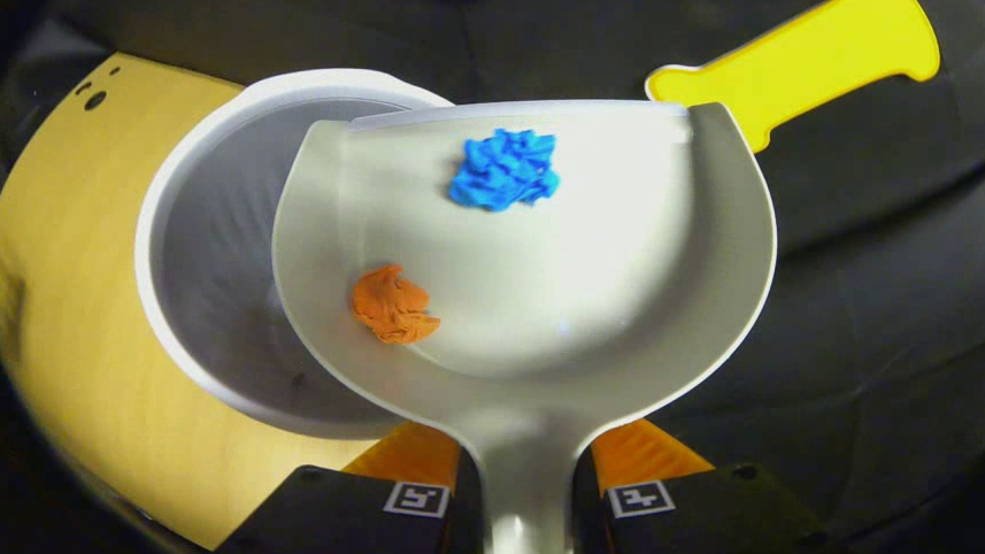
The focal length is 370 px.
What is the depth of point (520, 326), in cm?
14.8
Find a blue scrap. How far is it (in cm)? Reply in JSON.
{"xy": [505, 176], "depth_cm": 16.4}
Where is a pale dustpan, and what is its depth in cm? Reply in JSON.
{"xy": [597, 289], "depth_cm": 15.4}
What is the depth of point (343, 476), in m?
0.06
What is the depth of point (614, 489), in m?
0.07
